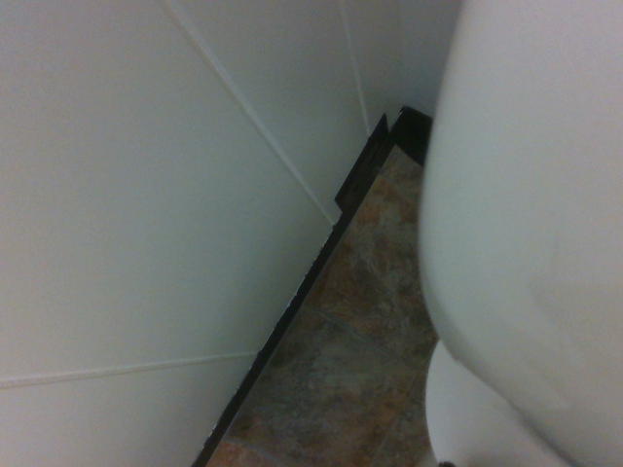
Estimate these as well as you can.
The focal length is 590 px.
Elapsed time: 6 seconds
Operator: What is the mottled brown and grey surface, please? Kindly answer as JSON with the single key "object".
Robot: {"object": "tiled floor"}
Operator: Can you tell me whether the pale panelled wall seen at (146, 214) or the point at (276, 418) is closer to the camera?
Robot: pale panelled wall seen at (146, 214)
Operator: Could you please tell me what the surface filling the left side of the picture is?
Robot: A pale wall with panel lines
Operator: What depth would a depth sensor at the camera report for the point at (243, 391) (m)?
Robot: 0.68
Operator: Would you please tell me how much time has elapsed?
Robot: 6 seconds
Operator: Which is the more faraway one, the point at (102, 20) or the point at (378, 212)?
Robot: point at (378, 212)
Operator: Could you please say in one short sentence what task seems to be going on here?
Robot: No clear task is visible; the camera is simply looking down into a narrow corner beside a smooth white object.
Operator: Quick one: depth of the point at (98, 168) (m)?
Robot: 0.26
